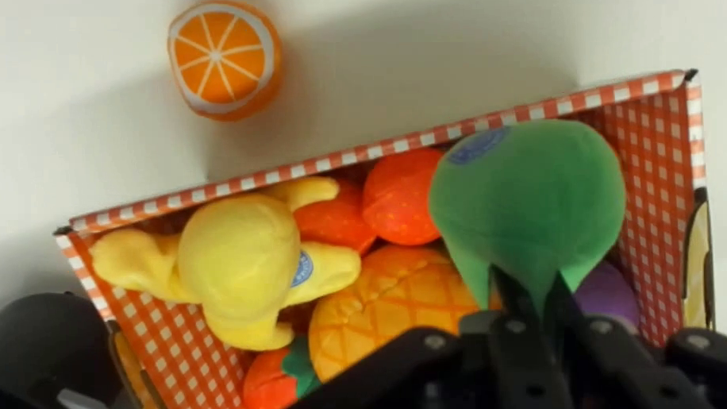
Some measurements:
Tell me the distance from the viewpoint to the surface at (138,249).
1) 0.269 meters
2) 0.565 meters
1) 0.269 meters
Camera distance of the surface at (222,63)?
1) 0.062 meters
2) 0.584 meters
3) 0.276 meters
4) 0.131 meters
3) 0.276 meters
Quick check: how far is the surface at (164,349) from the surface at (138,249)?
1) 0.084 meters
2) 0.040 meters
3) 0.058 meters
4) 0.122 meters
3) 0.058 meters
